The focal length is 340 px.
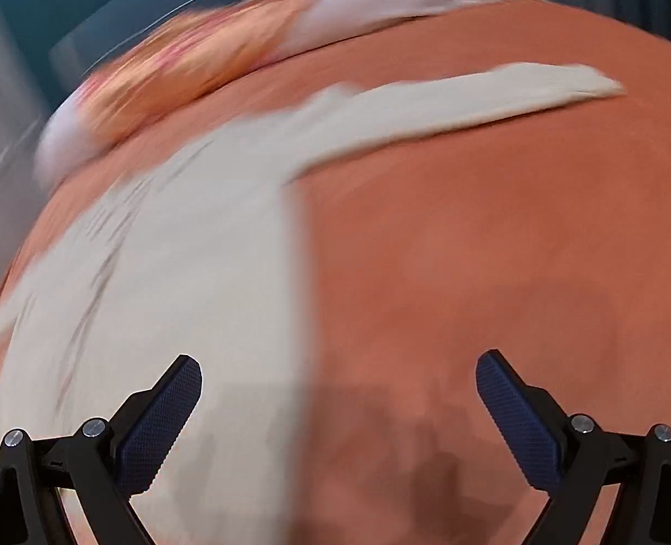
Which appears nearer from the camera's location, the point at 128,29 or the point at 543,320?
the point at 543,320

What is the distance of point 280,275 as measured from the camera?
23.4 centimetres

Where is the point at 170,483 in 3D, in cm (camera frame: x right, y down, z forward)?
(-10.2, 13.2, 16.1)

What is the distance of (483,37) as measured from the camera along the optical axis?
1.501 feet

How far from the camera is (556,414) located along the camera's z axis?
0.07m

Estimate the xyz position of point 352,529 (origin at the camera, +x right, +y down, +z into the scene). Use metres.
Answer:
(0.008, 0.126, 0.129)

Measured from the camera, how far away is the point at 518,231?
0.660ft

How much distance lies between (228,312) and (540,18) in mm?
821

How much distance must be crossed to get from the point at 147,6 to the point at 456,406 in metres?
1.92

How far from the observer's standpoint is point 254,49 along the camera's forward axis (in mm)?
677

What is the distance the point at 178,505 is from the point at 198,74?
0.89 meters

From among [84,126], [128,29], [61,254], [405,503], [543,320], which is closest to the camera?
[405,503]

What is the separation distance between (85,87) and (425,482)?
3.884 feet

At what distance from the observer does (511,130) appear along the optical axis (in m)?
0.27

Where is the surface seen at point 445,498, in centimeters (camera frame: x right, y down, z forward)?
(5.0, 10.6, 12.6)

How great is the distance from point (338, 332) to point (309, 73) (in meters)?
0.56

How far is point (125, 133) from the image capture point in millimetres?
793

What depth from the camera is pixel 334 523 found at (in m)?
0.13

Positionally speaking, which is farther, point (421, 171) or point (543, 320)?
point (421, 171)

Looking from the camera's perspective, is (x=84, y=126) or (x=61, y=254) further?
(x=84, y=126)

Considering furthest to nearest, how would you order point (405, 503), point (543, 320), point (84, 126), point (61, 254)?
point (84, 126) → point (61, 254) → point (543, 320) → point (405, 503)

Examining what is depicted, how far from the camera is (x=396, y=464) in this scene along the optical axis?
14.5 centimetres

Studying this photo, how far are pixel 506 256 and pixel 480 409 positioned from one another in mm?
98
